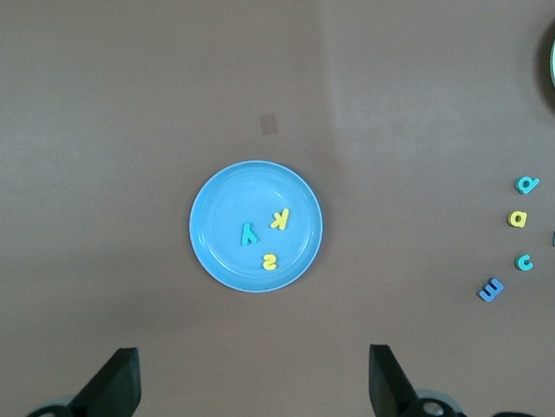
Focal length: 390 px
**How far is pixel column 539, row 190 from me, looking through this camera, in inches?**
About 24.0 in

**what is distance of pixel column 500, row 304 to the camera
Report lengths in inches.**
About 24.5 in

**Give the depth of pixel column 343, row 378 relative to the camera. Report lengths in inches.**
About 24.7 in

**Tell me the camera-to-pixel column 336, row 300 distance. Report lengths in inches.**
About 24.3 in

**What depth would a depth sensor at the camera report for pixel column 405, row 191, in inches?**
About 23.8 in

